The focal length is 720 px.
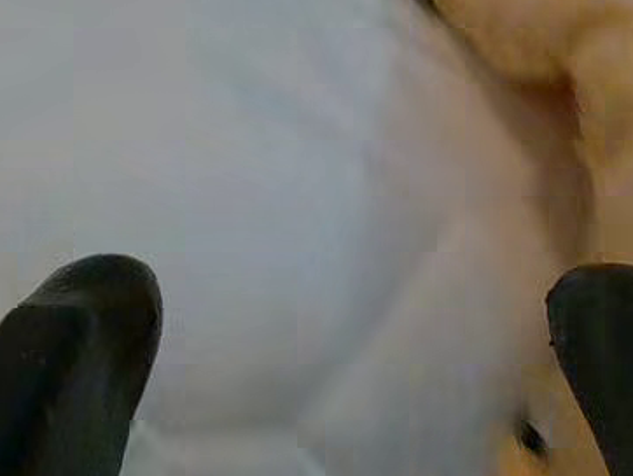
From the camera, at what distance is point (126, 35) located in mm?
235

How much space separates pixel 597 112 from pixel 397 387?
0.303 ft

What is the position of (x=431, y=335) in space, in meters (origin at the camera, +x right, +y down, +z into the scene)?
(0.033, 0.028, 0.204)

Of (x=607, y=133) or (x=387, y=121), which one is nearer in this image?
(x=607, y=133)

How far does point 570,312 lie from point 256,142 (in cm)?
13.7

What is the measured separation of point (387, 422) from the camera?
19.6 cm

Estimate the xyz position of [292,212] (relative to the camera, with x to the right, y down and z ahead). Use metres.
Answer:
(-0.007, -0.007, 0.211)

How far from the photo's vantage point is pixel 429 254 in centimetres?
21.5

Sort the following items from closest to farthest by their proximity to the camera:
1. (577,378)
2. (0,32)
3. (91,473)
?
1. (91,473)
2. (577,378)
3. (0,32)

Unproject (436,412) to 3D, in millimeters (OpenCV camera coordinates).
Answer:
(33, 49, 197)

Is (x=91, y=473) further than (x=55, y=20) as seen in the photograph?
No

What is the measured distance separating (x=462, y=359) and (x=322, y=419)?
0.043m

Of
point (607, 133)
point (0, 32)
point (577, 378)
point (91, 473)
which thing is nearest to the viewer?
point (91, 473)

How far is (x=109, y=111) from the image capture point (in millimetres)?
213

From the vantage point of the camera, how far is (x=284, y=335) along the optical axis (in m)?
0.196

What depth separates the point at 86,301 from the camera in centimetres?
8.4

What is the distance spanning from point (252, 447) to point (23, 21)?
154 millimetres

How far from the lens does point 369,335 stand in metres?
0.201

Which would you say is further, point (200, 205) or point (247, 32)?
point (247, 32)

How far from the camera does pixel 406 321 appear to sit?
204 millimetres

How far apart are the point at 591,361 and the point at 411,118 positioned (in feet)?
0.521

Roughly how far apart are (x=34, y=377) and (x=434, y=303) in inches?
6.02

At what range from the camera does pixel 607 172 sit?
186mm
